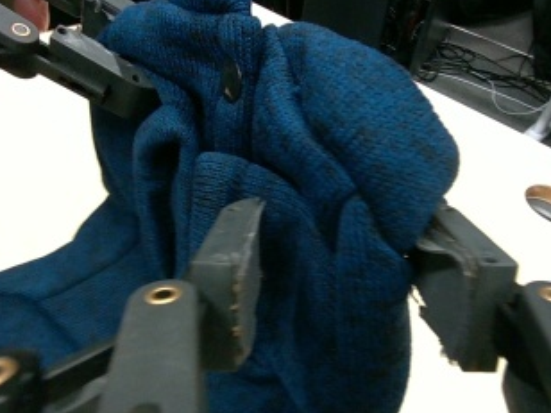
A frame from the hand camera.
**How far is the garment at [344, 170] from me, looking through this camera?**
approx. 8.6 centimetres

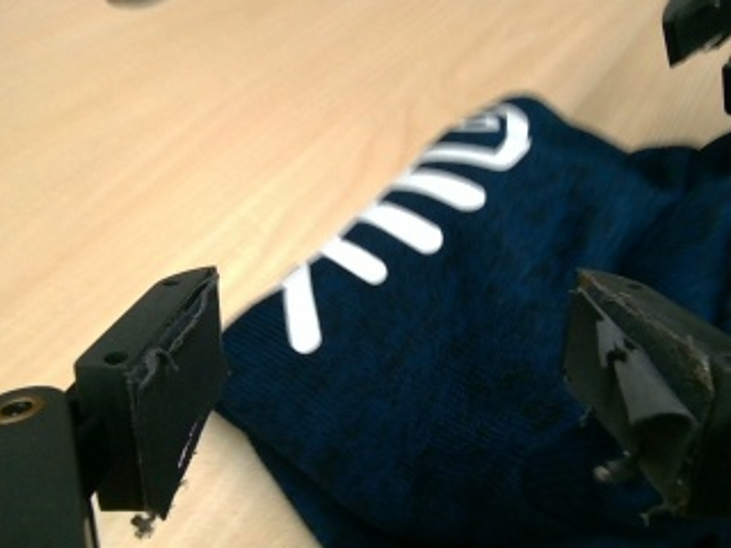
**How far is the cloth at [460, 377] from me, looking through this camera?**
approx. 16.2 centimetres

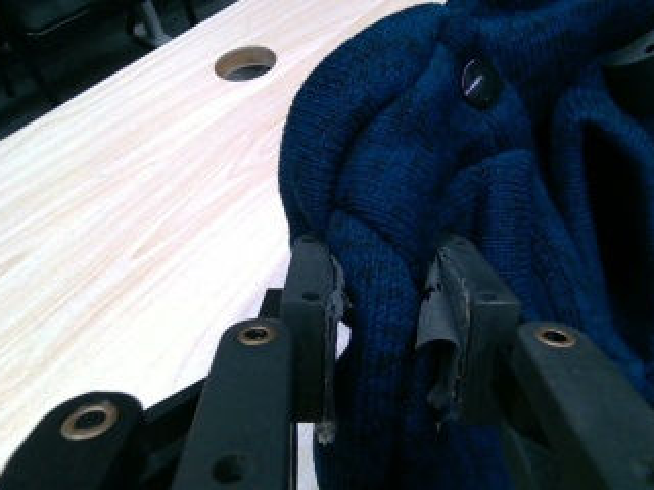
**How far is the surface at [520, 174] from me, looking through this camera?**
approx. 9.6 centimetres

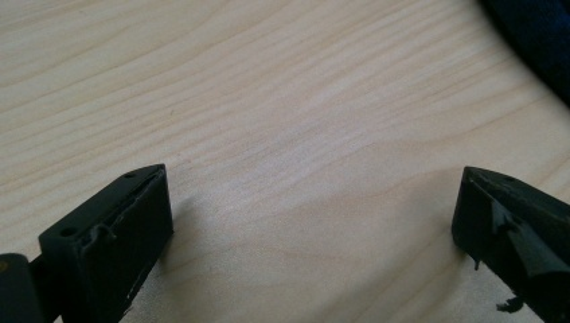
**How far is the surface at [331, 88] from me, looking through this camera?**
approx. 14.7 centimetres

